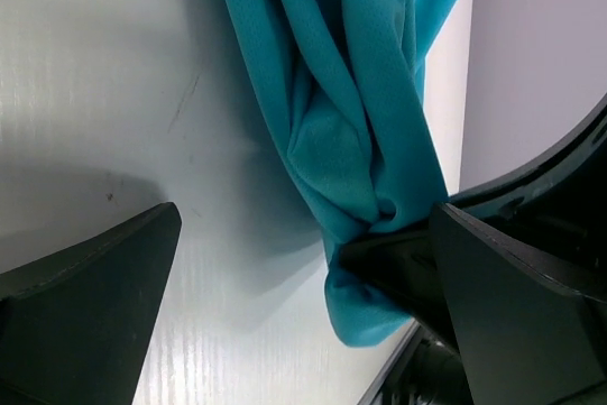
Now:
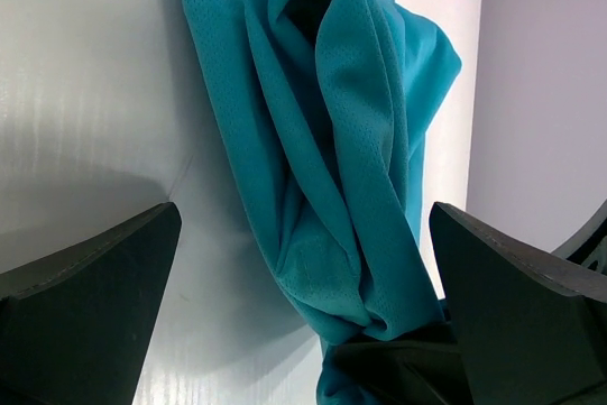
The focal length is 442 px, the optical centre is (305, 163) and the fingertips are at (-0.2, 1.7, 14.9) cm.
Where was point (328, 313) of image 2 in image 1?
[336, 204]
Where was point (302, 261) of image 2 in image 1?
[313, 143]
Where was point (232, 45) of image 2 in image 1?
out of view
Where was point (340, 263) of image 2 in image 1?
[351, 142]
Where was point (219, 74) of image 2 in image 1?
out of view
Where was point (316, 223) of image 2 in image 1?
[327, 105]
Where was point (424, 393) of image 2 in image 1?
[432, 284]
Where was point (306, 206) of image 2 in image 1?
[316, 92]
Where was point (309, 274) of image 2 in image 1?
[320, 155]
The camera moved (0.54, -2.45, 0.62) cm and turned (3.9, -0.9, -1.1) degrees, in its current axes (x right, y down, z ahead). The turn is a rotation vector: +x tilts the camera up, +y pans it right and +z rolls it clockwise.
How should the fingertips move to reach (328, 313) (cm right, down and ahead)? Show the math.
Same point in image 1: (336, 204)
Lens distortion: small
With the camera's turn undone = (336, 204) rotated by (-3.9, 0.9, 1.1) degrees = (342, 235)
Shift in y = 235 − 313 = -78 px
Pixels from centre = 235 − 163 = 72 px
Depth = (focal length × move down − pixels from centre × move ahead) / shift = (442 × (-2.45) − 72 × 0.62) / (-78) = (-1082.9 − 44.64) / (-78) = -1127.54 / (-78) = 14.5 cm
Right of the camera = (x − centre x) × depth / focal length = (328 − 305) × 14.5 / 442 = 0.8 cm
Down from the camera = (y − centre y) × depth / focal length = (313 − 163) × 14.5 / 442 = 4.9 cm
Offset = (right, down, depth) − fingertips = (0.8, 4.9, 14.5) − (-0.2, 1.7, 14.9) = (1.0, 3.2, -0.4) cm
Between the fingers? maybe
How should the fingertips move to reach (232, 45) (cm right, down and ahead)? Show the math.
Same point in image 1: out of view, so can't triangulate
Depth ≈ 13.1 cm
Right of the camera = (x − centre x) × depth / focal length = (232 − 305) × 13.1 / 442 = -2.2 cm
Down from the camera = (y − centre y) × depth / focal length = (45 − 163) × 13.1 / 442 = -3.5 cm
Offset = (right, down, depth) − fingertips = (-2.2, -3.5, 13.1) − (-0.2, 1.7, 14.9) = (-2.0, -5.2, -1.8) cm
Between the fingers? no
